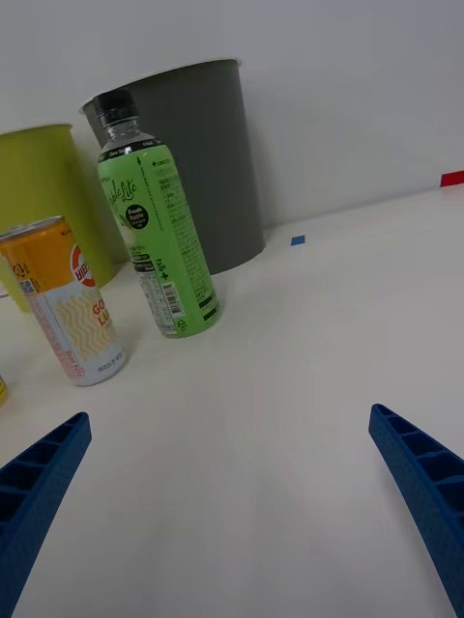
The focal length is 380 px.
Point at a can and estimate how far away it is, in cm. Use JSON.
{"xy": [48, 266], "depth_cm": 27.5}
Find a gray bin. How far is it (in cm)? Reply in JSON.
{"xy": [203, 119], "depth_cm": 41.4}
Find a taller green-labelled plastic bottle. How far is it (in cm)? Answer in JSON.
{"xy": [142, 183], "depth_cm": 29.3}
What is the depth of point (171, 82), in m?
0.39
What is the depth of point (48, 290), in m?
0.28
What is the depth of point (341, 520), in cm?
16.0
